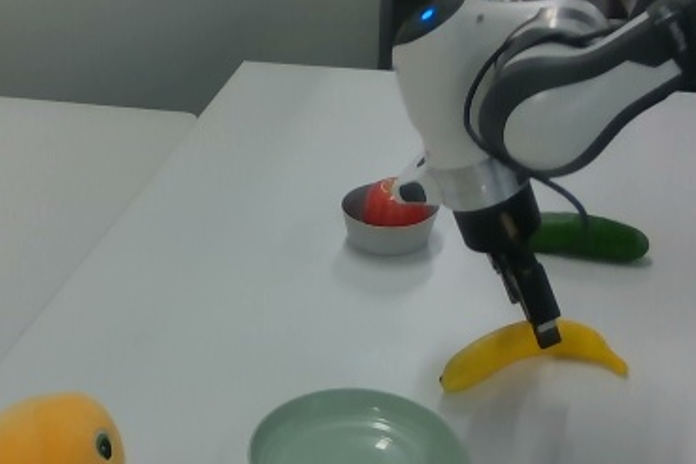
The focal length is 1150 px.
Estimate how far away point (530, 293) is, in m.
1.075
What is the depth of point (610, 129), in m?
0.898
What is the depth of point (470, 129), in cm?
101.3
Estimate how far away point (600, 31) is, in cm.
96.4
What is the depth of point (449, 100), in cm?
99.6
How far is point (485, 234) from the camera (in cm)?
108.2
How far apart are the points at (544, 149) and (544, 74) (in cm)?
5.8
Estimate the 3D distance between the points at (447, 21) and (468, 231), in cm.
20.9
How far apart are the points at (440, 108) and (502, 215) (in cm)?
13.4
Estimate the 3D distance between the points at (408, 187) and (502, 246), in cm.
10.5
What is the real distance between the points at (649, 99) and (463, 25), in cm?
17.4
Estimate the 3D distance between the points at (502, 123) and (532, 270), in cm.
20.1
